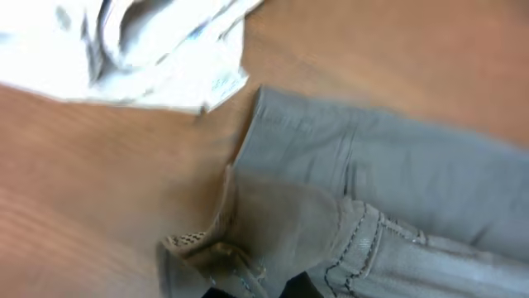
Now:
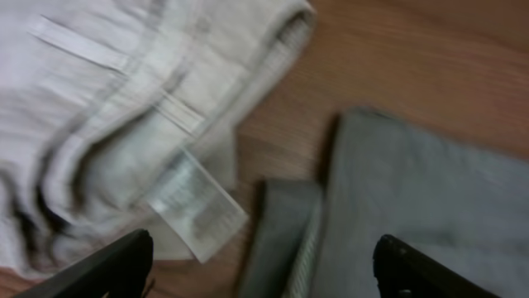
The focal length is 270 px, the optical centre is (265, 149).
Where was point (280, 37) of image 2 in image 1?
out of view
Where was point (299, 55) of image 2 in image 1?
out of view
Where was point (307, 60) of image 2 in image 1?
out of view
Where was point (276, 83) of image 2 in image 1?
out of view
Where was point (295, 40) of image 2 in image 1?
out of view
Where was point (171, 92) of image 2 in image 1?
out of view
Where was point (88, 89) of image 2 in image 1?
out of view
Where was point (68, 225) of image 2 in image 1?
[111, 66]
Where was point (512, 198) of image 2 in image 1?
[450, 113]
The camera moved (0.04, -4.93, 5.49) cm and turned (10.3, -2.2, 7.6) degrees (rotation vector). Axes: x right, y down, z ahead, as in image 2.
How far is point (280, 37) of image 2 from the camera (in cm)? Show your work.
Same point in image 1: out of view, so can't triangulate
Depth ≈ 18.2 cm
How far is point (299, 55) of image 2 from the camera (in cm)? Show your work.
Same point in image 1: out of view, so can't triangulate
Depth ≈ 22.1 cm
